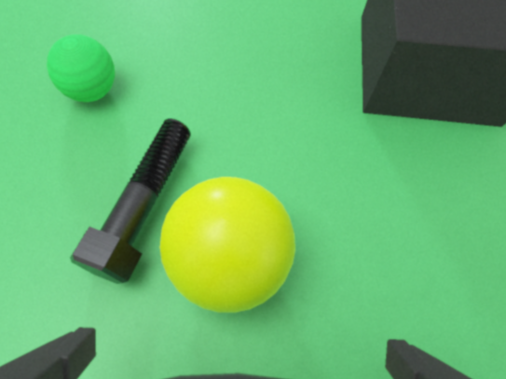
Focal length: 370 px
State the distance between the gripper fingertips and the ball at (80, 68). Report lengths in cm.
19.6 centimeters
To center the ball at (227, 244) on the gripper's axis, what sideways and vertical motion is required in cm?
Left by 0.5 centimeters, then up by 3.6 centimeters
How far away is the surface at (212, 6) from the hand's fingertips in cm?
28.1 centimeters
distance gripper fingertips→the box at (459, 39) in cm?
20.2 centimeters
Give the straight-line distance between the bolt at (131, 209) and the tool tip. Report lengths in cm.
10.1 centimeters
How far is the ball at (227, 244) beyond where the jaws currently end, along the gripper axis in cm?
1.6 centimeters
